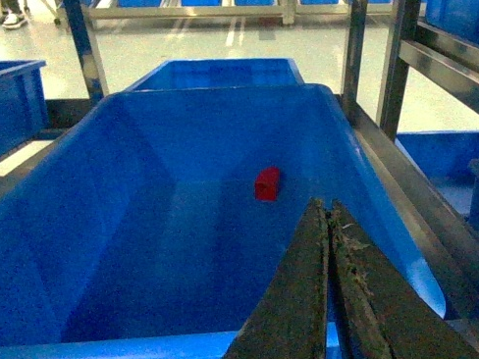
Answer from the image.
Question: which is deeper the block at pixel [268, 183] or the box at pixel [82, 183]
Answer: Seen from the camera, of the block at pixel [268, 183] and the box at pixel [82, 183] the further one is the block.

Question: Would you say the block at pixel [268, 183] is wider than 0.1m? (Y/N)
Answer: N

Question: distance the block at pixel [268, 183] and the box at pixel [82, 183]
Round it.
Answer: Between the block at pixel [268, 183] and the box at pixel [82, 183], the distance is 26cm.

